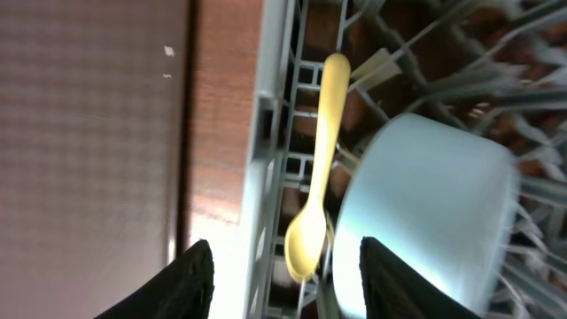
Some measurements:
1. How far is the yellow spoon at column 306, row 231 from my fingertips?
110 mm
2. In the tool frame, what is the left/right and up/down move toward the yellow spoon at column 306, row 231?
right: 17 mm, then down: 60 mm
